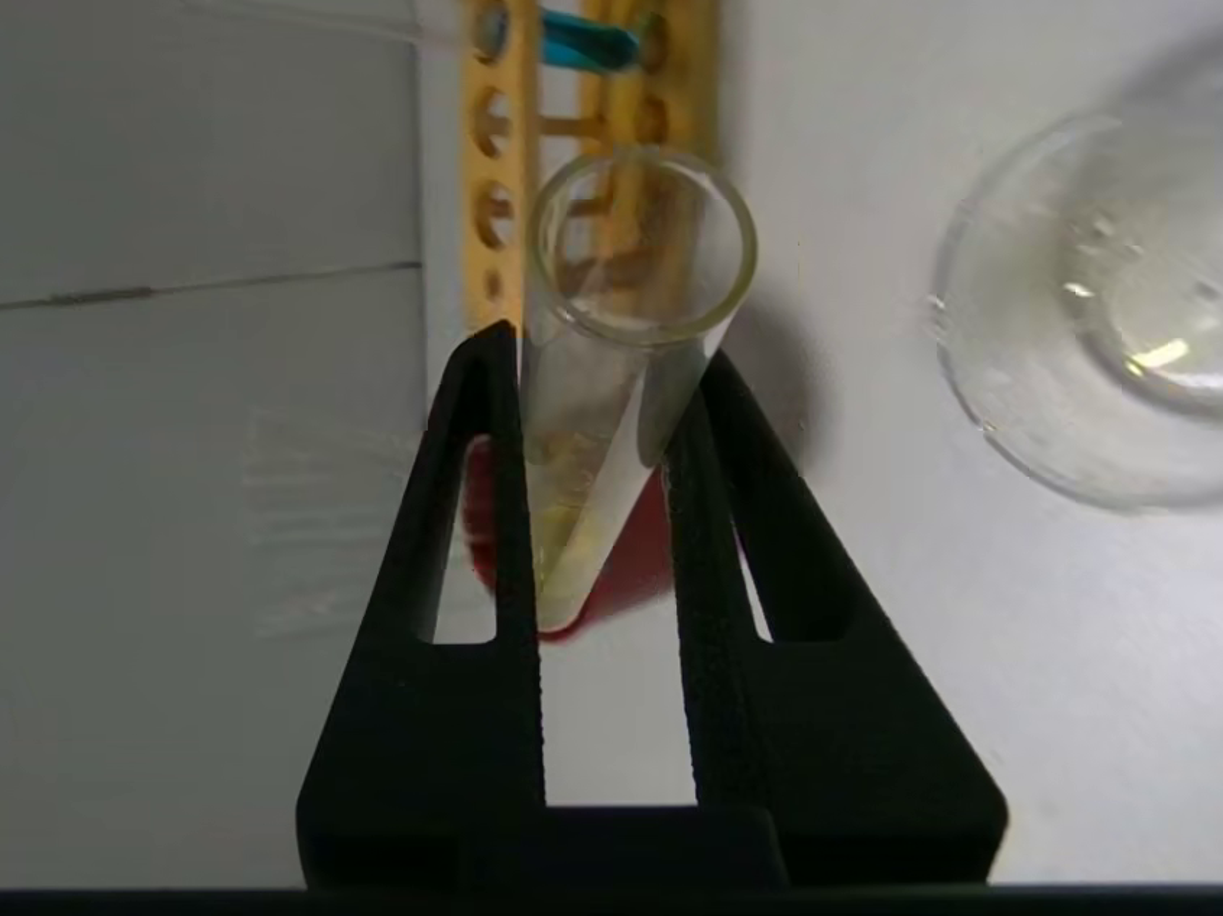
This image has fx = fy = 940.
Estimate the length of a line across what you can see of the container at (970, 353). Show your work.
Real size ~ 10.0 cm
Edge pixels: (1124, 105), (1210, 503)
Apparent size = sqrt((1210 - 1124)**2 + (503 - 105)**2) = 407 px
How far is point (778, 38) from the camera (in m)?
0.308
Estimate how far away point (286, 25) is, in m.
0.456
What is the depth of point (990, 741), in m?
0.287
